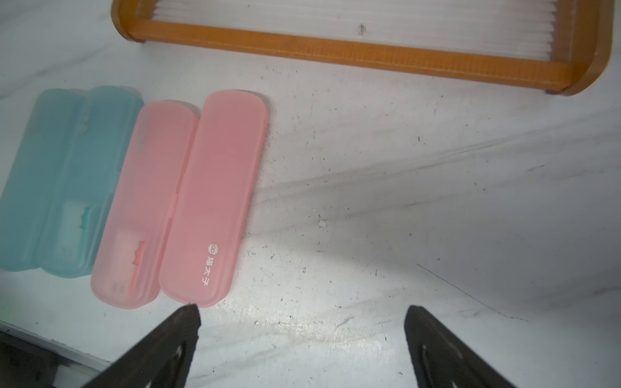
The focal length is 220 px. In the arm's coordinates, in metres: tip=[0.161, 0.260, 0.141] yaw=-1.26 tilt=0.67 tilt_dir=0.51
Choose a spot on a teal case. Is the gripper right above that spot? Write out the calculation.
Teal case: pixel (61, 183)
Spot straight below the gripper: (323, 274)
Error right in the picture ≈ -0.311 m
Error up in the picture ≈ 0.091 m
Picture right, in the arm's axes = (cos(yaw), sin(yaw)) = (cos(-1.26), sin(-1.26)) = (0.306, -0.952)
Picture up, in the arm's axes = (-sin(yaw), cos(yaw)) = (0.952, 0.306)
Move = error right × picture right + error up × picture up = -0.311 × (0.306, -0.952) + 0.091 × (0.952, 0.306) = (-0.009, 0.324) m
Goal = tip + move = (0.161, 0.260) + (-0.009, 0.324) = (0.152, 0.584) m
Distance to move = √((-0.009)² + 0.324²) = 0.324 m
Lined up (within 0.02 m)? 0.324 ≥ 0.02, so no
